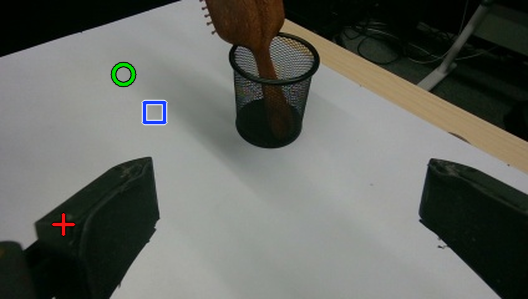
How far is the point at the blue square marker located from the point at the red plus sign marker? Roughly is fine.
0.32 meters
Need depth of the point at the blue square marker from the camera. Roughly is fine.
0.35 meters
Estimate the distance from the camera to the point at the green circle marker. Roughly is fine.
0.39 meters
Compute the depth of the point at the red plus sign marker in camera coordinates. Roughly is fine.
0.05 meters
